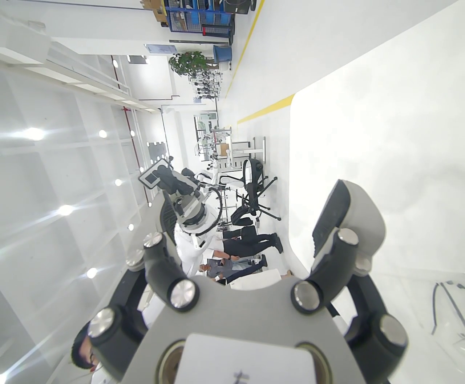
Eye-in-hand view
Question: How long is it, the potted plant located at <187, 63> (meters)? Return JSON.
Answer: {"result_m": 1.041}

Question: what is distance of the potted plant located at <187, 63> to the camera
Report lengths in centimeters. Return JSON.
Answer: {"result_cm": 467.3}

